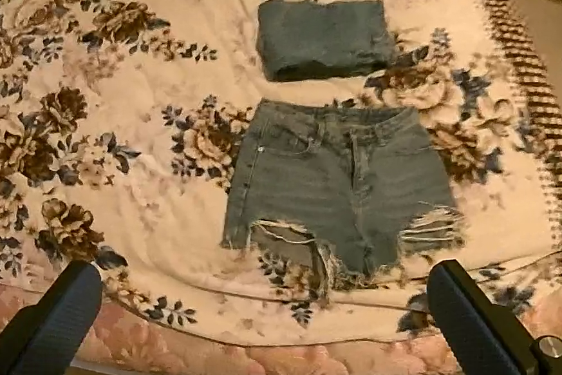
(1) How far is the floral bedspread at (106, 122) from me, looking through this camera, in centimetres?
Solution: 79.7 cm.
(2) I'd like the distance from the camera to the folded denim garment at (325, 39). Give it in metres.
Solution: 0.833 m.
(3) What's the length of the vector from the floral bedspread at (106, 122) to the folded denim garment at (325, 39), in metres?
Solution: 0.506 m.
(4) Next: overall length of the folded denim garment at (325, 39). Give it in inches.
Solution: 12.3 in.
